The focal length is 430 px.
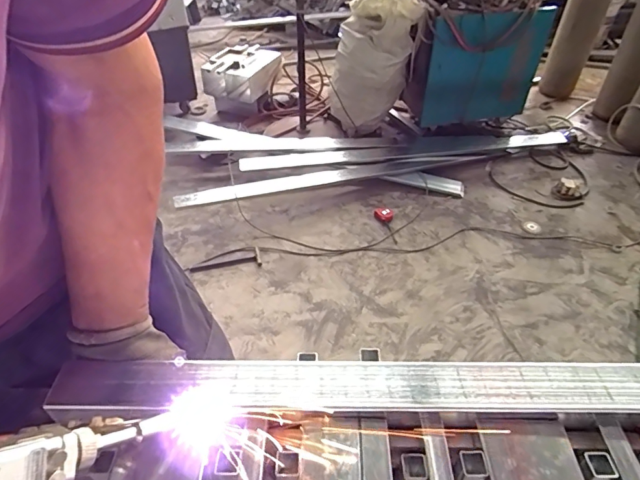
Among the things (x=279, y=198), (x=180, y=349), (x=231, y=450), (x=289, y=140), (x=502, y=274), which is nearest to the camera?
(x=231, y=450)

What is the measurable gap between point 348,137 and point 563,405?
6.412ft

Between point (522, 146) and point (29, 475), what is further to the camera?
point (522, 146)

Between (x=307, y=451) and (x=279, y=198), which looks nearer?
(x=307, y=451)

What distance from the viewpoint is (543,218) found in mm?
1851

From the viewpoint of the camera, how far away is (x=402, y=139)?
89.00 inches

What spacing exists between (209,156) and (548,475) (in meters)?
1.974

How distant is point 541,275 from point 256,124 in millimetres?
1630

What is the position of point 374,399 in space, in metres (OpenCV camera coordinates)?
(0.051, 0.148, 0.395)

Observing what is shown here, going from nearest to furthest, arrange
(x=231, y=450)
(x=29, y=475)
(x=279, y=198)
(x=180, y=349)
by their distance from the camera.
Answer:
(x=29, y=475)
(x=231, y=450)
(x=180, y=349)
(x=279, y=198)

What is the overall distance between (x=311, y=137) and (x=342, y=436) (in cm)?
196.4

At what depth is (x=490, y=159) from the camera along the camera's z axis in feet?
7.023

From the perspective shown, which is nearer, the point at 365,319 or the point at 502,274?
the point at 365,319

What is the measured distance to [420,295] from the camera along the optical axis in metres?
1.529

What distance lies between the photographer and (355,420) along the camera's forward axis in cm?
39.5

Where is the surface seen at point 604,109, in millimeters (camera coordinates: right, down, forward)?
(1608, -735, 2408)

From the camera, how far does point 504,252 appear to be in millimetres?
1716

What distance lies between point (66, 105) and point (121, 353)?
24.0 centimetres

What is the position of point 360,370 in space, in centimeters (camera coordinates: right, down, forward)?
(3.9, 12.6, 41.4)

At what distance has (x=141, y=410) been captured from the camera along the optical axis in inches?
15.15

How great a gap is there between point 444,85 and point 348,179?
69.8cm

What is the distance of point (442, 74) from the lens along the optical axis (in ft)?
6.816

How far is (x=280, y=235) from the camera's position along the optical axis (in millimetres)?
1774
